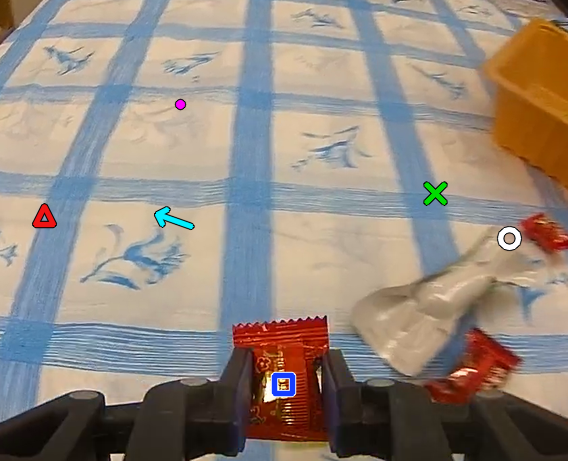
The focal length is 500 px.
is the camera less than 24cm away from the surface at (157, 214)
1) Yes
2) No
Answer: 2
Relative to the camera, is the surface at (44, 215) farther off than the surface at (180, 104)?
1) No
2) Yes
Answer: 1
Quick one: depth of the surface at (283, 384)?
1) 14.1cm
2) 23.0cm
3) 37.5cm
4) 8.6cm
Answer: 1
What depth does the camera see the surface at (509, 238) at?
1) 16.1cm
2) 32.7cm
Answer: 2
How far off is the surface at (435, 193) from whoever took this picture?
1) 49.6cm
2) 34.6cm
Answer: 2
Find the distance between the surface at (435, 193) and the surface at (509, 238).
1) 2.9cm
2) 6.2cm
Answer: 2
